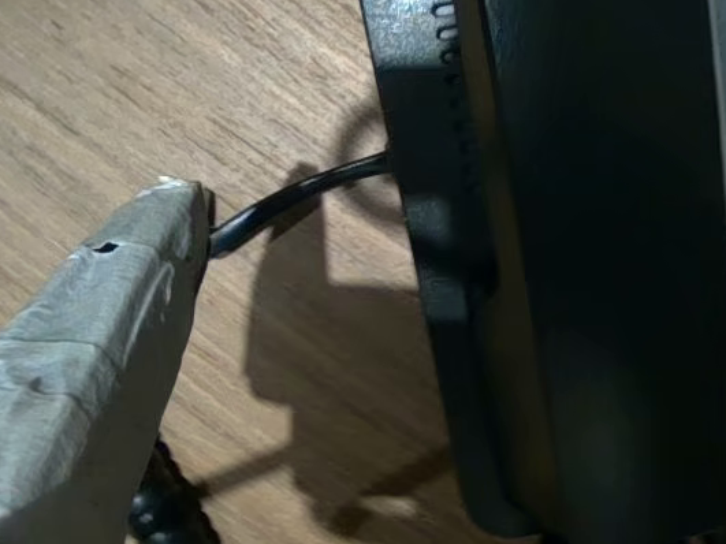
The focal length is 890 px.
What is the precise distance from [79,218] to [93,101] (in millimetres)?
29

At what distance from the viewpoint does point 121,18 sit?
0.220 m

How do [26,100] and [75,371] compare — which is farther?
[26,100]

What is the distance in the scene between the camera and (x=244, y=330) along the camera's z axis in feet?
0.750

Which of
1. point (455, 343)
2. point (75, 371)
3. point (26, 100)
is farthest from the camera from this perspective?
point (26, 100)

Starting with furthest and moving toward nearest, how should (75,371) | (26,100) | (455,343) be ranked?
(26,100) → (455,343) → (75,371)

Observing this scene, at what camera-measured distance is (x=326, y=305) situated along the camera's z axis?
0.741 ft

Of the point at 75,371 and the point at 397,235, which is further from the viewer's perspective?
the point at 397,235

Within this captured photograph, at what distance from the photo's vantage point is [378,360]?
0.227 meters

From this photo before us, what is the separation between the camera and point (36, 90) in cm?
22.5

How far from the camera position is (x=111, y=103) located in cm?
22.4

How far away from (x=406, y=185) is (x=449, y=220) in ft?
0.037

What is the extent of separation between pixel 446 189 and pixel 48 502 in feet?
0.336

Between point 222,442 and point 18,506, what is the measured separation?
142 mm

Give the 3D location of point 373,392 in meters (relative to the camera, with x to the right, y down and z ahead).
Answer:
(0.004, 0.031, 0.229)

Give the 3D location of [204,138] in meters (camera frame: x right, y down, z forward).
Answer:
(-0.038, -0.033, 0.223)

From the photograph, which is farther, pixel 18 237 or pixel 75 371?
pixel 18 237

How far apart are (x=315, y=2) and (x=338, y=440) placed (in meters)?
0.111

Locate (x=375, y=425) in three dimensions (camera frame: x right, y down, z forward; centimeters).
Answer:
(0.4, 4.0, 23.1)

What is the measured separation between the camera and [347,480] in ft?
0.772

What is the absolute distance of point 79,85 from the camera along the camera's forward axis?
0.224 meters

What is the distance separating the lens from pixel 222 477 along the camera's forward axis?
0.776 feet
